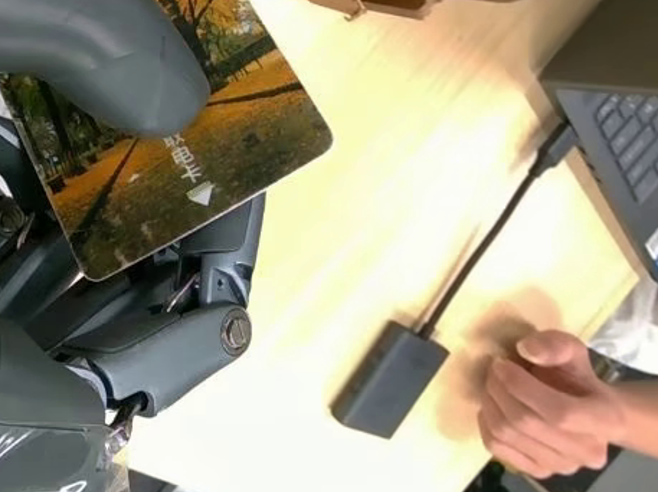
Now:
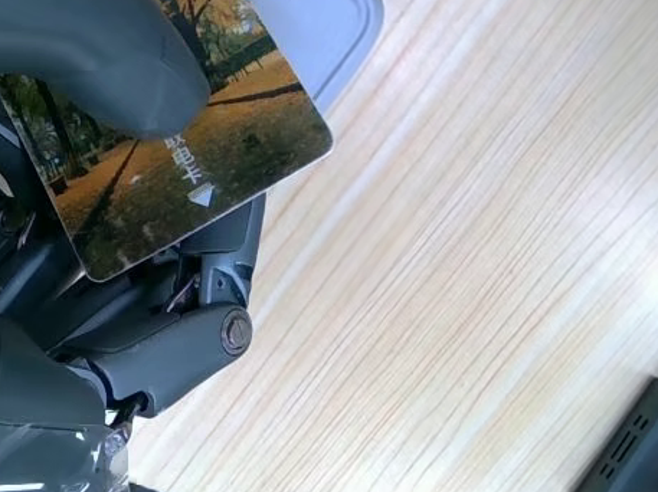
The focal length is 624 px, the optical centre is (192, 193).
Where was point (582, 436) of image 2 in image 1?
[338, 365]
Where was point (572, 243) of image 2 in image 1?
[327, 224]
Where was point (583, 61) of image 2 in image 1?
[334, 89]
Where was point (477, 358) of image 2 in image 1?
[254, 310]
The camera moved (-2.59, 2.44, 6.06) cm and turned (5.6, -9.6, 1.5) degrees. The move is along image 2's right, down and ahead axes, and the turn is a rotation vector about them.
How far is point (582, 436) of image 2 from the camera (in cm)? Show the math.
Same point in image 1: (338, 365)
Lens distortion: small
With the camera's turn undone = (338, 365) rotated by (-5.6, 9.6, -1.5) degrees = (467, 439)
Disparity in x = 467 - 582 = -115 px
Pixels from centre = 467 - 192 = 275 px
Depth = (focal length * move right - pixels from centre * move ahead) / disparity = (624 * (-2.59) - 275 * 6.06) / (-115) = (-1616.16 - 1666.5) / (-115) = -3282.66 / (-115) = 28.5 cm
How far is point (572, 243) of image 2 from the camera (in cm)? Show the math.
Same point in image 1: (327, 224)
Lens distortion: small
With the camera's turn undone = (327, 224) rotated by (-5.6, 9.6, -1.5) degrees = (445, 284)
Disparity in x = 445 - 572 = -127 px
Pixels from centre = 445 - 192 = 253 px
Depth = (focal length * move right - pixels from centre * move ahead) / disparity = (624 * (-2.59) - 253 * 6.06) / (-127) = (-1616.16 - 1533.18) / (-127) = -3149.34 / (-127) = 24.8 cm
